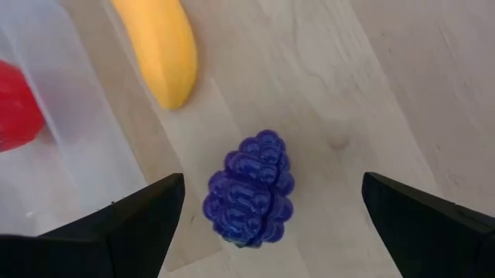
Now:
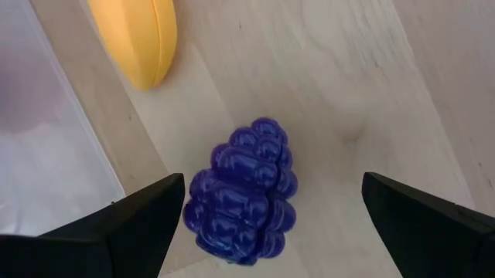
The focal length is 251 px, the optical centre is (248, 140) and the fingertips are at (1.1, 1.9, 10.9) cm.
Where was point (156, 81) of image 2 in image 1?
[180, 103]
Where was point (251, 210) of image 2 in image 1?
[257, 201]
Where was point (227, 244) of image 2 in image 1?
[238, 228]
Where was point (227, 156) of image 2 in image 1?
[238, 160]
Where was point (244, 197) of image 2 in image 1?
[251, 191]
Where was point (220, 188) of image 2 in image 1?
[232, 184]
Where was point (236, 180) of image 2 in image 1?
[245, 178]
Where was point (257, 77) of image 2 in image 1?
[261, 98]
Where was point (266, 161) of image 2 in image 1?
[268, 164]
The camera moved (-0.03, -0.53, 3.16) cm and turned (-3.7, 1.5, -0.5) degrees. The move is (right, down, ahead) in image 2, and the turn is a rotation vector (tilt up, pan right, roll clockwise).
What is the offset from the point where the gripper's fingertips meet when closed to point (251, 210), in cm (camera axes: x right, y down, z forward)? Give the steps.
In image 1: (257, 201)
Lens distortion: small
Without the rotation = (257, 201) rotated by (3.7, -1.5, 0.5) degrees = (250, 184)
Shift in y = 184 − 210 = -26 px
Pixels from centre = 184 − 140 = 44 px
Depth = (focal length × move down − pixels from centre × move ahead) / shift = (251 × (-0.53) − 44 × 3.16) / (-26) = (-133.03 − 139.04) / (-26) = -272.07 / (-26) = 10.5 cm
Right of the camera = (x − centre x) × depth / focal length = (251 − 248) × 10.5 / 251 = 0.1 cm
Down from the camera = (y − centre y) × depth / focal length = (210 − 140) × 10.5 / 251 = 2.9 cm
From the fingertips = (right, down, depth) − fingertips = (0.1, 2.9, 10.5) − (1.1, 1.9, 10.9) = (-1.0, 1.0, -0.4) cm
Between the fingers? yes
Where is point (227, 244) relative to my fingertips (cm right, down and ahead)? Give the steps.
In image 1: (238, 228)
Lens distortion: small
Without the rotation = (238, 228) rotated by (3.7, -1.5, 0.5) degrees = (231, 210)
Shift in y = 210 − 244 = -34 px
Pixels from centre = 210 − 140 = 70 px
Depth = (focal length × move down − pixels from centre × move ahead) / shift = (251 × (-0.53) − 70 × 3.16) / (-34) = (-133.03 − 221.2) / (-34) = -354.23 / (-34) = 10.4 cm
Right of the camera = (x − centre x) × depth / focal length = (227 − 248) × 10.4 / 251 = -0.9 cm
Down from the camera = (y − centre y) × depth / focal length = (244 − 140) × 10.4 / 251 = 4.3 cm
From the fingertips = (right, down, depth) − fingertips = (-0.9, 4.3, 10.4) − (1.1, 1.9, 10.9) = (-2.0, 2.4, -0.5) cm
Between the fingers? no
